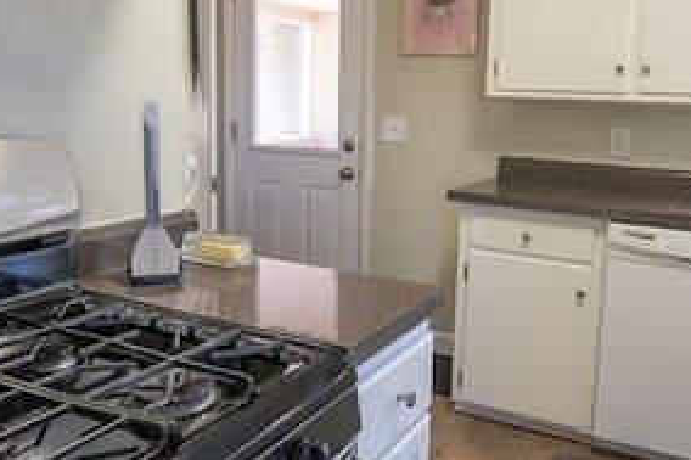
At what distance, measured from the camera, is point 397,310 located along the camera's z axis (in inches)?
46.1

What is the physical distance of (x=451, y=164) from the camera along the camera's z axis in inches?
124

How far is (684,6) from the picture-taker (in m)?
2.25

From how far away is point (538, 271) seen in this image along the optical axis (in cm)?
247

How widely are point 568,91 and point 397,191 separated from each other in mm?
1028

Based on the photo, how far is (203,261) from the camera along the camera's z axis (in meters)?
1.46

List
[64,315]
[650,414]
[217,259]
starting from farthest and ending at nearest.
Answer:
1. [650,414]
2. [217,259]
3. [64,315]

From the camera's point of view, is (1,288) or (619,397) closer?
(1,288)

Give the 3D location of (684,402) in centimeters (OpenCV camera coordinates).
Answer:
(111, 56, 225)

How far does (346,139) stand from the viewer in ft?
11.1

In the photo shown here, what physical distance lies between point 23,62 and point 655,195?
2.14 metres

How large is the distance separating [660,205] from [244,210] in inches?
84.2

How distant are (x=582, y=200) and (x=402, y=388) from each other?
56.7 inches

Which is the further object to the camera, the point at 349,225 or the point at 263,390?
the point at 349,225

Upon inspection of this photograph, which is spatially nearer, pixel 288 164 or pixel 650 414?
pixel 650 414

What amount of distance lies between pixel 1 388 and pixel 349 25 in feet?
8.83

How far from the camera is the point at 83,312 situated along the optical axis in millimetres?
1173

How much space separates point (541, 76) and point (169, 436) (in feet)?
7.12

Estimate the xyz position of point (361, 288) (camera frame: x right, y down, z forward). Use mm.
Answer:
(34, 104, 1298)

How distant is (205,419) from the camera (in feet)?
2.60

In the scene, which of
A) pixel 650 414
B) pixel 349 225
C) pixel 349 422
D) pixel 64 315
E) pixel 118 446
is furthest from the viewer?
pixel 349 225

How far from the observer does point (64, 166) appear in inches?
51.1

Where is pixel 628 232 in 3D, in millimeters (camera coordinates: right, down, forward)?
(928, 7, 2243)
